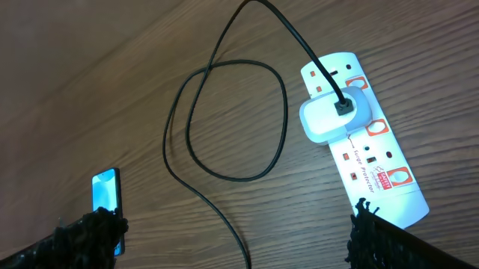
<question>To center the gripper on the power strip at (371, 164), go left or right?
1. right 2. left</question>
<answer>1</answer>
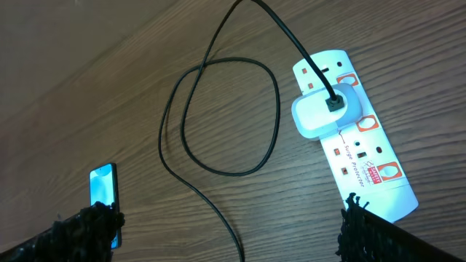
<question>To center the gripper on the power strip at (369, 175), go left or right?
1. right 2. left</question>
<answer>1</answer>
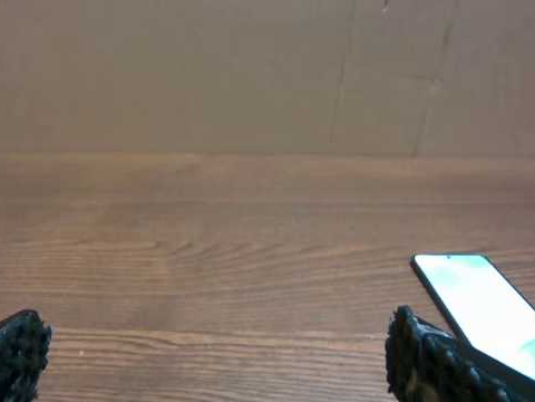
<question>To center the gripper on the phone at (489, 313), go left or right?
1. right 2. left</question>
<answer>1</answer>
